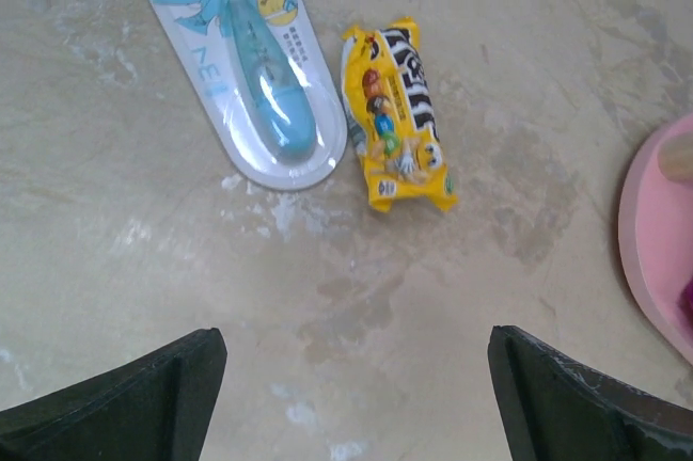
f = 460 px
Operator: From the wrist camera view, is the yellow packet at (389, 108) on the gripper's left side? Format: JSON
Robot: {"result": false}
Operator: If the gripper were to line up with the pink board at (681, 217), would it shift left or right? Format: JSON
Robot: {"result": "right"}
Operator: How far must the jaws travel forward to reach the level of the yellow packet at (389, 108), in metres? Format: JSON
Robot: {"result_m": 0.146}
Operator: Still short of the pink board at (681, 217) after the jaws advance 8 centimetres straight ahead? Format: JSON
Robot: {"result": true}
